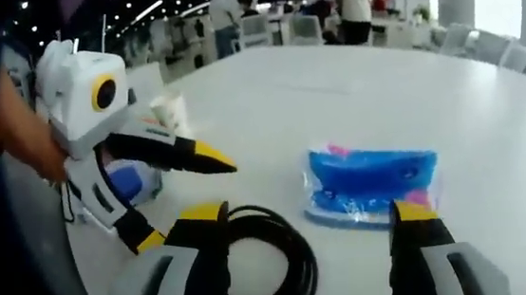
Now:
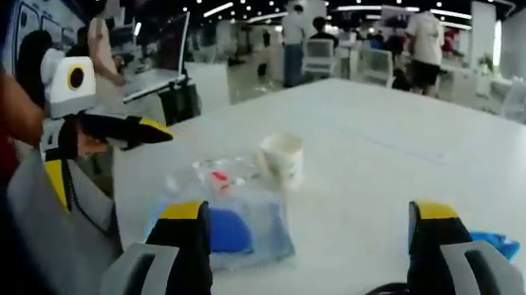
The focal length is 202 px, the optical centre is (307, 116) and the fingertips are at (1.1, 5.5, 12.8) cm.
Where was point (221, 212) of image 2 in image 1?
[125, 171]
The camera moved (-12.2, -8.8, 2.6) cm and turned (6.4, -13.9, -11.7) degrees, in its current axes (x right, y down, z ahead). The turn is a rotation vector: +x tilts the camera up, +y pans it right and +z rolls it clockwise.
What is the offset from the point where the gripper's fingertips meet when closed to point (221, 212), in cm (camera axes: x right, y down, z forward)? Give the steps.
Match in image 1: (125, 171)
Lens distortion: too large to triangulate
Estimated depth ~ 25.2 cm
Right of the camera ~ -12.5 cm
Down from the camera ~ 14.1 cm
Offset = (right, down, depth) - fingertips = (-12.5, 14.1, 25.2) - (1.1, 5.5, 12.8) = (-13.6, 8.6, 12.4) cm
Is that point where the fingertips would close? no
